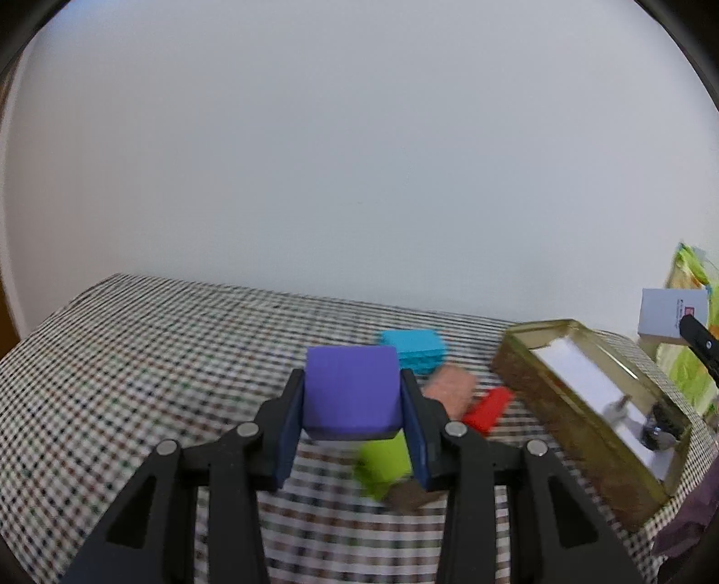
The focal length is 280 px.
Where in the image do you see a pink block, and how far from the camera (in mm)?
[450,389], 228 mm

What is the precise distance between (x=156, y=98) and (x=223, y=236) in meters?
0.288

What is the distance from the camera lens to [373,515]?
0.135 meters

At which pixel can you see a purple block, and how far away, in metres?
[353,389], 0.109 metres

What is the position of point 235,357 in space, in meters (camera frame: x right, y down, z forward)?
(-0.126, 0.066, 0.260)

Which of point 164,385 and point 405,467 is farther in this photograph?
point 164,385

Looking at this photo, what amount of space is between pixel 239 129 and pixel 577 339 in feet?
1.918

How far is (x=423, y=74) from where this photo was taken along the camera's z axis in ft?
0.911

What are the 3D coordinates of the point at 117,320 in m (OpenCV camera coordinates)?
(-0.323, 0.035, 0.267)

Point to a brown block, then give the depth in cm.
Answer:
(412,496), 12.9 cm

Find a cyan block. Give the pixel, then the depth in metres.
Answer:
(416, 350), 0.258 metres

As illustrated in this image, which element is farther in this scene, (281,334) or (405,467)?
(281,334)

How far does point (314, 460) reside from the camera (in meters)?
0.170

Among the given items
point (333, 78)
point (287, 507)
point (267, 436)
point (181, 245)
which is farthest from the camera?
point (181, 245)

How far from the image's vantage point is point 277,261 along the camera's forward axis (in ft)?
1.281

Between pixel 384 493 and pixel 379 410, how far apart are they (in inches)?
3.21

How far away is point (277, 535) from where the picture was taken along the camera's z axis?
112 mm

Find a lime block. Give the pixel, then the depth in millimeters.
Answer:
(382, 466), 136 millimeters

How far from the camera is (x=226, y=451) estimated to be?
0.211ft

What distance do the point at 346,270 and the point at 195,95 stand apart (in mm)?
366

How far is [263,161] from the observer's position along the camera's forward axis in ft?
1.101

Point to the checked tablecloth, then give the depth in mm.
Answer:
[132,359], 216 mm

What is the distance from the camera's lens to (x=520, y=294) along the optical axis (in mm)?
397
